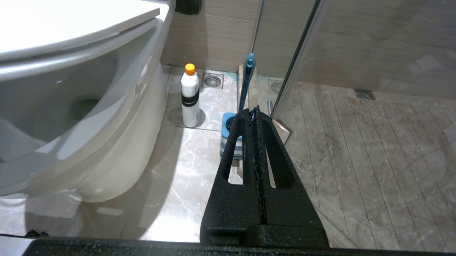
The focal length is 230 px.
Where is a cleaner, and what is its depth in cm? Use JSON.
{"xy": [189, 96], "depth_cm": 77.6}
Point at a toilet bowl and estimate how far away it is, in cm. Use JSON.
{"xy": [71, 142], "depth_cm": 39.0}
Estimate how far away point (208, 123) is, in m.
0.936
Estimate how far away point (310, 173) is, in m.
0.802
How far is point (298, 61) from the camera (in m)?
0.434
